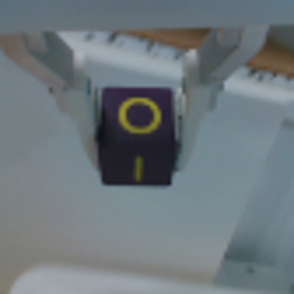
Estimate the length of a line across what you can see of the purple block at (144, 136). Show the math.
True span ≈ 3.2 cm
Opposite edges: (99, 136), (173, 136)
Span in pixels = 173 - 99 = 74 px
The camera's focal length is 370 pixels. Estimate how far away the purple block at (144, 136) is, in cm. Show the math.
Distance from the camera = focal length * true span / span in pixels = 370 * 3.2 / 74 = 16.0 cm
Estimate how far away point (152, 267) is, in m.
0.331
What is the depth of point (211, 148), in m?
0.281
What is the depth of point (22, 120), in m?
0.263
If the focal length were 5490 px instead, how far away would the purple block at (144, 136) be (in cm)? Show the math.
Distance from the camera = focal length * true span / span in pixels = 5490 * 3.2 / 74 = 237.4 cm
